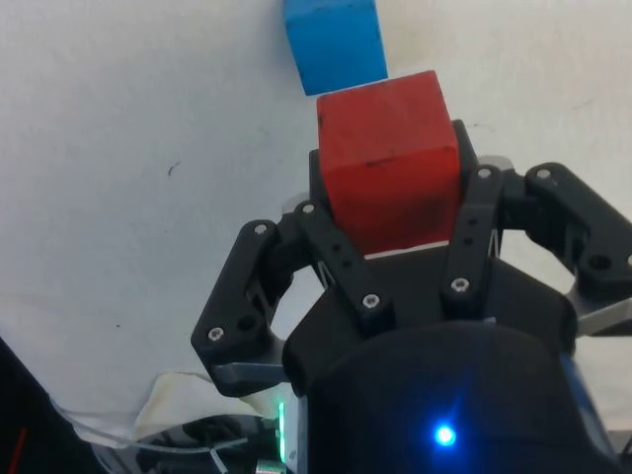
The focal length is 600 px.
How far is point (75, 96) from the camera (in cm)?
41.0
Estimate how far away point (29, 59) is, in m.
0.390
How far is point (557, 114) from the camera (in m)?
0.429
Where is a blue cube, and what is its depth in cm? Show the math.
Location: (334, 43)
Opposite edges: (291, 49), (379, 33)
Apparent span = sqrt((379 - 291)**2 + (49 - 33)**2) = 89 px
Physical span ~ 4.9 cm
Depth = focal length * physical span / apparent span = 600 * 4.9 / 89 = 33.0 cm
